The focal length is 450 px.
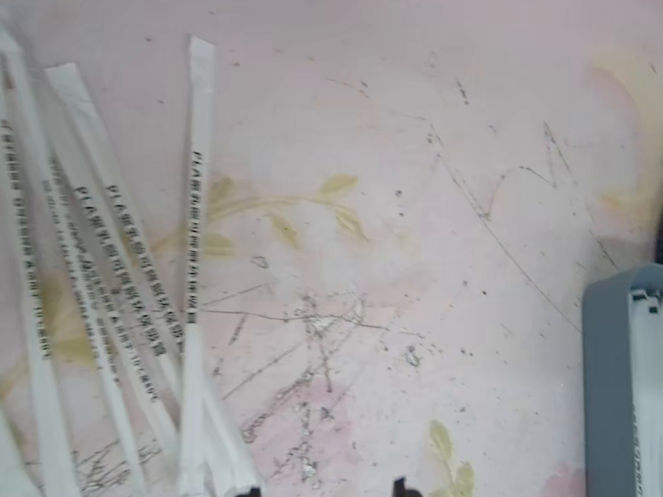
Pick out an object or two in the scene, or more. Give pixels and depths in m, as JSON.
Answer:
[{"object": "loose straws", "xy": [28, 290], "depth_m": 0.219}]

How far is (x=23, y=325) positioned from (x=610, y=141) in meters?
0.436

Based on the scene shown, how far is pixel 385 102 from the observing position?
0.313m

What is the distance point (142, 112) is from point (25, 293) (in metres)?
0.109

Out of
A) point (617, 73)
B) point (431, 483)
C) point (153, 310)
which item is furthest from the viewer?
point (617, 73)

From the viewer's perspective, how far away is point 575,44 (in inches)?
15.43

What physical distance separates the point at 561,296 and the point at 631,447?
0.334 feet

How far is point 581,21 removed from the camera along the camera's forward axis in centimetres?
40.0

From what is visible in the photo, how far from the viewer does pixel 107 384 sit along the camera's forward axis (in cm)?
22.3

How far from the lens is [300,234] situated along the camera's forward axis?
0.897ft

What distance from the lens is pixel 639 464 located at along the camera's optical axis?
321 mm

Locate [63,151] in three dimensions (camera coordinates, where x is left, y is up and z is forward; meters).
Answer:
(0.141, 0.047, 0.237)

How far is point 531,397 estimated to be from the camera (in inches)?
12.09

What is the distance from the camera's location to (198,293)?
0.808 ft

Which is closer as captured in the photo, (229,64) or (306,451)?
(306,451)

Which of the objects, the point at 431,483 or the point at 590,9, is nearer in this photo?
the point at 431,483

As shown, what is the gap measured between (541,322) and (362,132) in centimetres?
18.0

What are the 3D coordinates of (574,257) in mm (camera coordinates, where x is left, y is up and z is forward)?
(-185, -7, 345)
